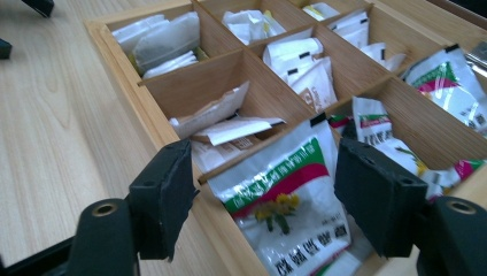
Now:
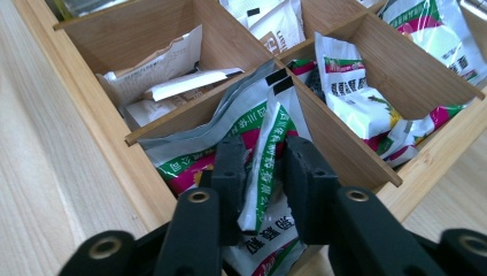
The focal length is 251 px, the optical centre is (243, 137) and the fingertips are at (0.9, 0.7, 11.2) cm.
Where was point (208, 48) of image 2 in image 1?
[251, 99]
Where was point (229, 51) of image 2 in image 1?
[272, 103]
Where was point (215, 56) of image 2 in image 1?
[257, 106]
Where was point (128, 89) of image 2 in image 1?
[183, 132]
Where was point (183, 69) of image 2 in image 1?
[226, 115]
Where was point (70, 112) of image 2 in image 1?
[125, 147]
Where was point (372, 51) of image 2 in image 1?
[397, 107]
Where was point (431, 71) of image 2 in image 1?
[450, 127]
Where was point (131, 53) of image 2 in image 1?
[188, 102]
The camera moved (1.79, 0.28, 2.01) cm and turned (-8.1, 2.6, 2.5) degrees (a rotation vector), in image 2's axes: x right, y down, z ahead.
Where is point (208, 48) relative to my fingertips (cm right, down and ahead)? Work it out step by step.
In image 1: (251, 99)
Lens distortion: small
With the camera's turn undone = (251, 99) rotated by (8.1, -2.6, -2.5) degrees = (237, 62)
Parallax in x = 237 - 208 = 29 px
Pixels from centre = 237 - 243 = -6 px
Depth = (focal length * move right - pixels from centre * move ahead) / parallax = (251 * 1.79 - (-6) * 2.01) / 29 = (449.29 - (-12.06)) / 29 = 461.35 / 29 = 15.9 cm
Right of the camera = (x - centre x) * depth / focal length = (208 - 243) * 15.9 / 251 = -2.2 cm
Down from the camera = (y - centre y) * depth / focal length = (48 - 137) * 15.9 / 251 = -5.6 cm
Offset = (right, down, depth) - fingertips = (-2.2, -5.6, 15.9) - (0.9, 0.7, 11.2) = (-3.1, -6.3, 4.7) cm
Would the fingertips close on that exact spot? no
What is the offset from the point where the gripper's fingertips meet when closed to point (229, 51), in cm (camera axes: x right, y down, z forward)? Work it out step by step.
In image 1: (272, 103)
Lens distortion: small
With the camera's turn undone = (272, 103) rotated by (8.1, -2.6, -2.5) degrees = (259, 65)
Parallax in x = 259 - 229 = 30 px
Pixels from centre = 259 - 243 = 16 px
Depth = (focal length * move right - pixels from centre * move ahead) / parallax = (251 * 1.79 - 16 * 2.01) / 30 = (449.29 - 32.16) / 30 = 417.13 / 30 = 13.9 cm
Right of the camera = (x - centre x) * depth / focal length = (229 - 243) * 13.9 / 251 = -0.8 cm
Down from the camera = (y - centre y) * depth / focal length = (51 - 137) * 13.9 / 251 = -4.8 cm
Offset = (right, down, depth) - fingertips = (-0.8, -4.8, 13.9) - (0.9, 0.7, 11.2) = (-1.7, -5.5, 2.7) cm
Would the fingertips close on that exact spot? no
